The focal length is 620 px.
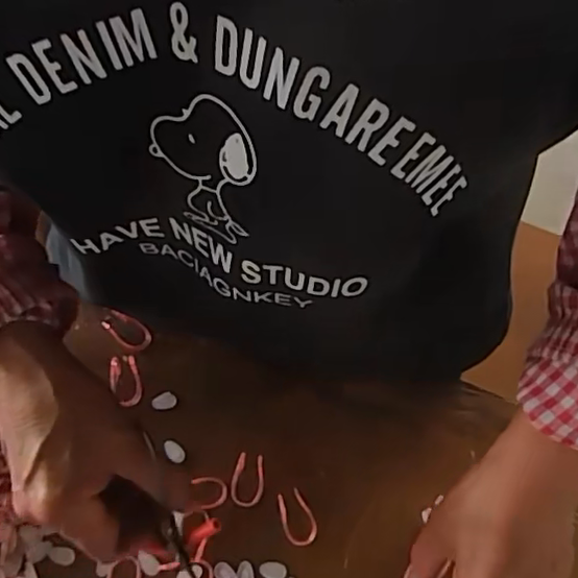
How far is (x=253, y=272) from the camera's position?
26.3cm

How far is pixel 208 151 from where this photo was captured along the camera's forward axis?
0.694ft

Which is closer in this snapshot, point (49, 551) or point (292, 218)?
point (292, 218)

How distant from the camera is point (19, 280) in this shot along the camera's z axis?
30.7cm

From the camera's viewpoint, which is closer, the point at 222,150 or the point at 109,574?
the point at 222,150

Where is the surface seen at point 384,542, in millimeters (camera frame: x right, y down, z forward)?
(64, 169, 397)

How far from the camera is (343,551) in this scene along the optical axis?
395mm

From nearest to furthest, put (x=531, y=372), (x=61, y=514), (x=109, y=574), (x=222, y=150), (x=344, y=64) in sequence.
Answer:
(x=344, y=64), (x=222, y=150), (x=61, y=514), (x=531, y=372), (x=109, y=574)

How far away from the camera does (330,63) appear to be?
0.569 ft

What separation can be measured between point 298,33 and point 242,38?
1.8 centimetres

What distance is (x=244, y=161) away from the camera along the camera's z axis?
8.14 inches

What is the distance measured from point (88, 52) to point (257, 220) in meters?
0.08

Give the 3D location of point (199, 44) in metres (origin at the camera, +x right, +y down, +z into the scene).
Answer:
(-0.026, -0.070, 0.186)

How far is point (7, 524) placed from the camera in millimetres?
401

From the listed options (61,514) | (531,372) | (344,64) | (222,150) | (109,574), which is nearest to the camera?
(344,64)

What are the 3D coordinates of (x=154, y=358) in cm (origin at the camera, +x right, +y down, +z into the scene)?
(-10.0, 5.2, 45.8)

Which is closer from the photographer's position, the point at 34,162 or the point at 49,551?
the point at 34,162

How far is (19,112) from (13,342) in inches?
5.31

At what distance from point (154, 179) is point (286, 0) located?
0.09 m

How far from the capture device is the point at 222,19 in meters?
0.18

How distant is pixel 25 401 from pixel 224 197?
15.6cm

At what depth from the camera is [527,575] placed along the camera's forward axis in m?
0.30

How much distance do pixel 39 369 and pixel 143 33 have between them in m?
0.18
